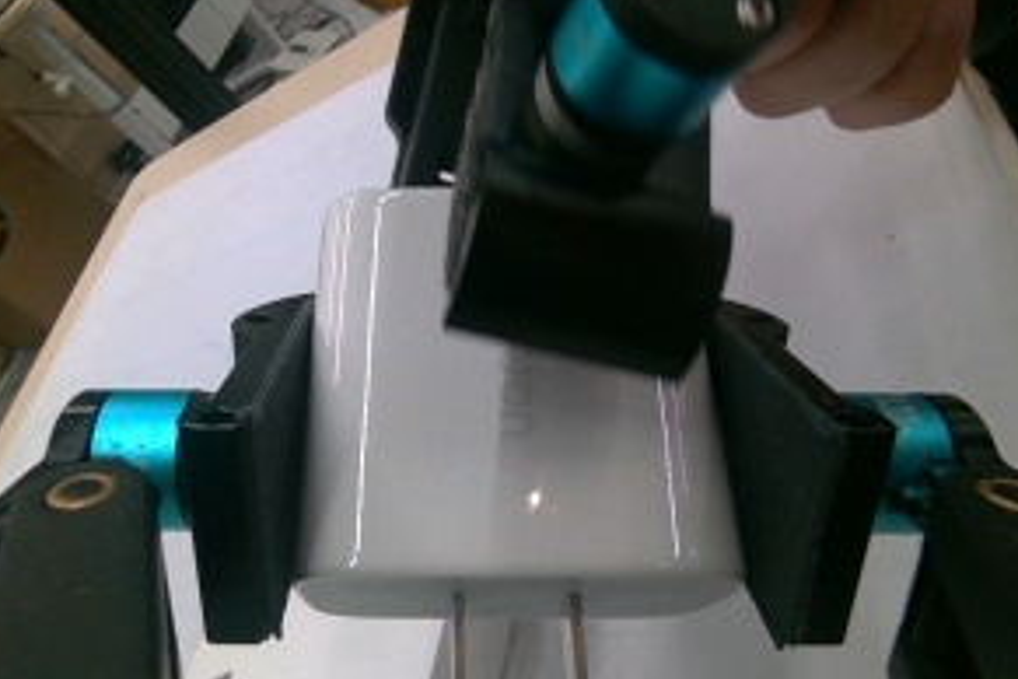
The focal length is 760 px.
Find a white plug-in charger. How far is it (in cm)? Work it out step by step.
Location: (519, 474)
Edge pixels: (313, 404), (711, 404)
Span in pixels = 711 - 313 = 398 px
True span ≈ 4.4 cm
Distance from the camera = focal length × true span / span in pixels = 760 × 4.4 / 398 = 8.4 cm
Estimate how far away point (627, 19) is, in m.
0.07
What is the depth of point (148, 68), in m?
1.35
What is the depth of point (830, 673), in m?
0.16
